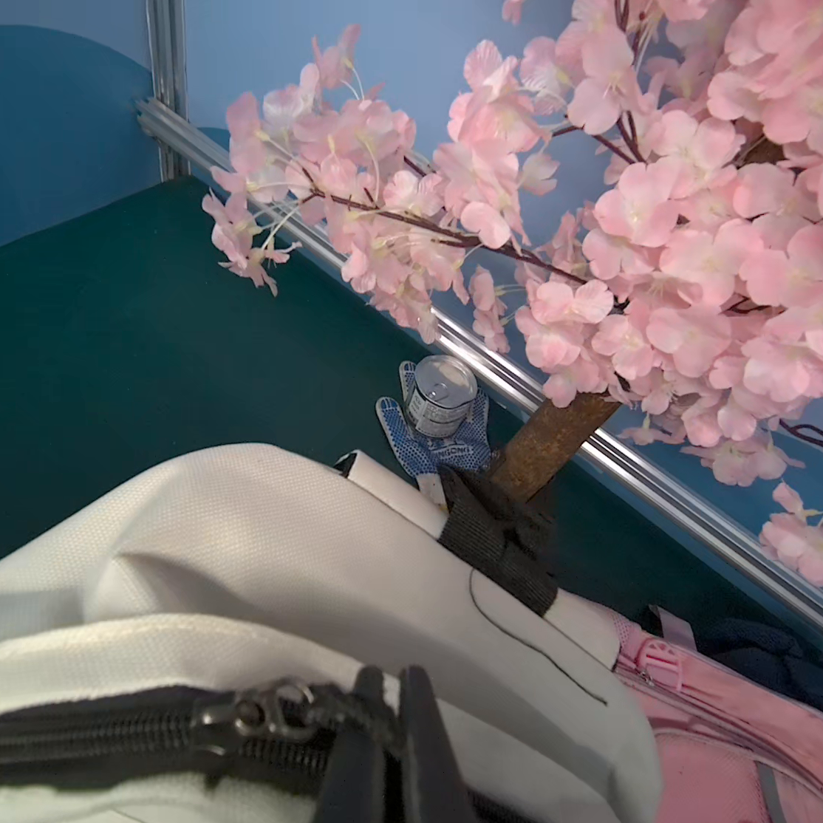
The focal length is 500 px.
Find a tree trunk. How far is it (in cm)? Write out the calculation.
Location: (552, 444)
Edge pixels: (530, 418), (572, 457)
Apparent size = √((572 − 530)² + (457 − 418)²) = 57 px
Physical size ≈ 5.2 cm
Depth = focal length × physical size ÷ apparent size = 500 × 5.2 ÷ 57 = 45.6 cm
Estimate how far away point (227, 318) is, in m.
0.666
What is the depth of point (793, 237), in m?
0.223
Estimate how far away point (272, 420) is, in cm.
59.1
